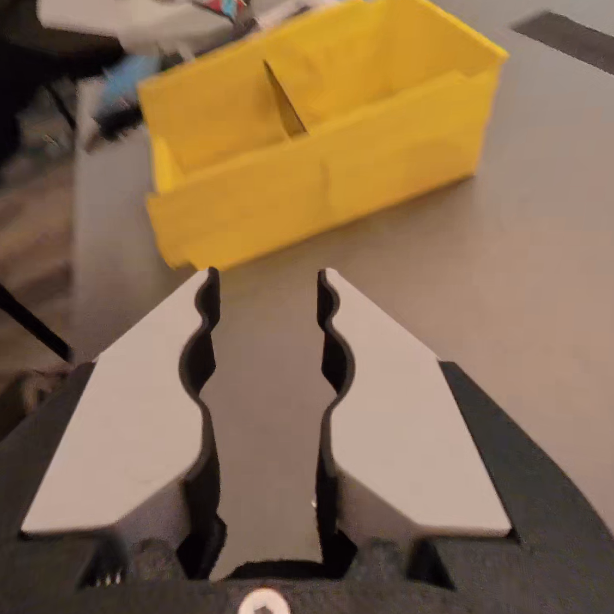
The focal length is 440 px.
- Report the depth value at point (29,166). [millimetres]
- I'd estimate 2352 mm.
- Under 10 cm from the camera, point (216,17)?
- no
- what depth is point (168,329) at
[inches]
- It's 3.9 in away.
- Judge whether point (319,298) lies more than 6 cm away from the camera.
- yes
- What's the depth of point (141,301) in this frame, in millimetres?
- That's 407 mm.
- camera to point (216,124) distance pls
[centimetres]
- Its depth is about 49.7 cm.
